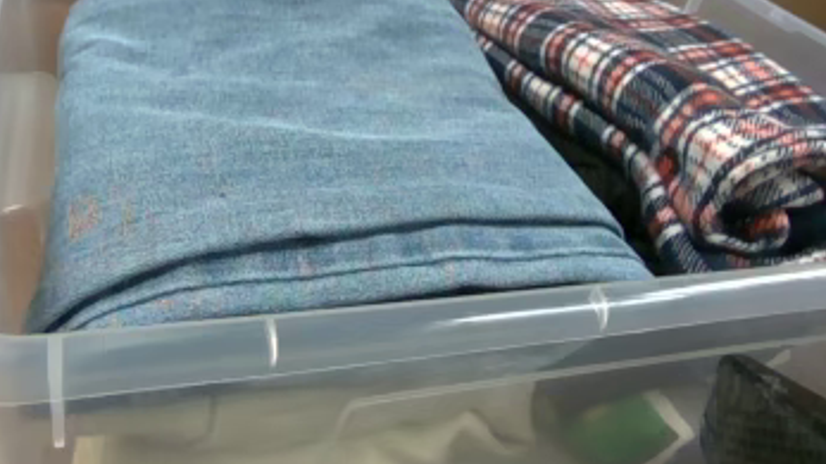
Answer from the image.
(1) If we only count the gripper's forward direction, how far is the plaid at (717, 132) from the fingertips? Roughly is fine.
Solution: ~16 cm
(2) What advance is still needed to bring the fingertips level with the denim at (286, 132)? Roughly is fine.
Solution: ~15 cm
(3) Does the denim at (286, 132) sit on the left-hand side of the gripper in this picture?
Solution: Yes
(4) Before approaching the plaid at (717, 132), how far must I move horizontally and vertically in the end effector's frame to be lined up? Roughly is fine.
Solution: Right 13 cm, then down 4 cm
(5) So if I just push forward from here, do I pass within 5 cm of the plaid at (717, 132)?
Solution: No
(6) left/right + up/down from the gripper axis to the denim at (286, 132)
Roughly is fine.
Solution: Left 2 cm, then down 4 cm
